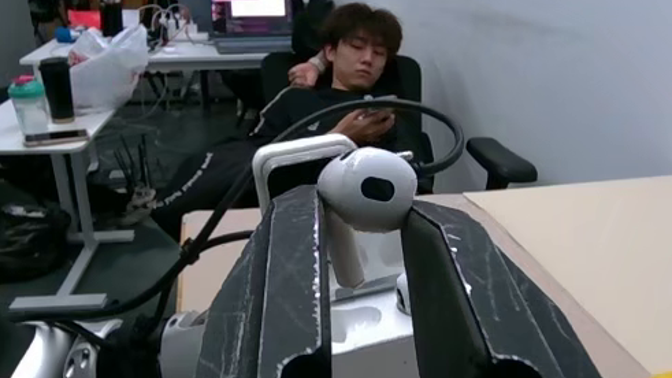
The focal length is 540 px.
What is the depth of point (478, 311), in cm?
6.5
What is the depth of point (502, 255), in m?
0.075
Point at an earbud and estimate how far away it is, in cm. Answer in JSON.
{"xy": [368, 185], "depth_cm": 9.4}
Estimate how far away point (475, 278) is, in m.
0.070
